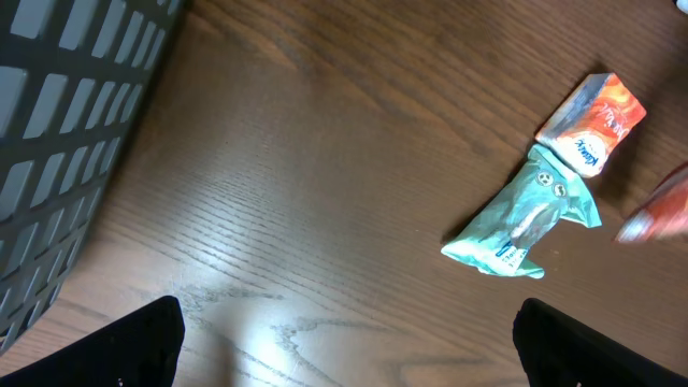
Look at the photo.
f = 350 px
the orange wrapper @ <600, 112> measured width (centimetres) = 7.3
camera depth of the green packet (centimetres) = 28.4
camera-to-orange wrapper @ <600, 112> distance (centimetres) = 27.9
